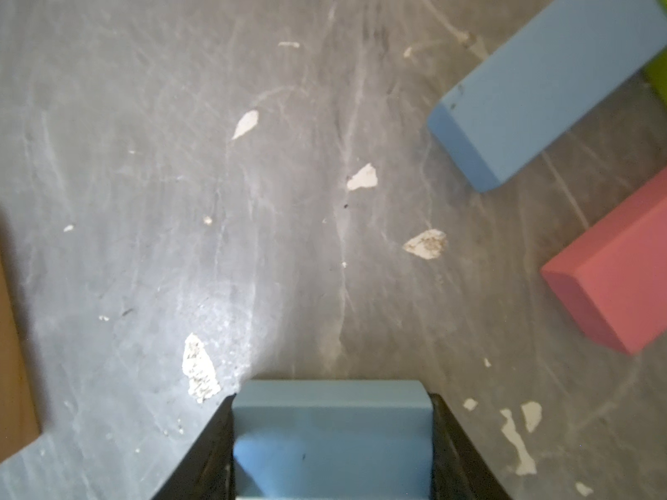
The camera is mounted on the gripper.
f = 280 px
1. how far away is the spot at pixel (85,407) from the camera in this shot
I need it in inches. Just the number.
4
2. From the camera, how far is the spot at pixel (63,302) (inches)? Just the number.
4
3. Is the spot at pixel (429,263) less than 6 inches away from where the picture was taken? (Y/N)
Y.
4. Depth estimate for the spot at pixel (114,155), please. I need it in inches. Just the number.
4
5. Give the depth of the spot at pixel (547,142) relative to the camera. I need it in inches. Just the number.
3
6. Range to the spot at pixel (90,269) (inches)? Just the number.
4
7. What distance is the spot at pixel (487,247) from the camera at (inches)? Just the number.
4
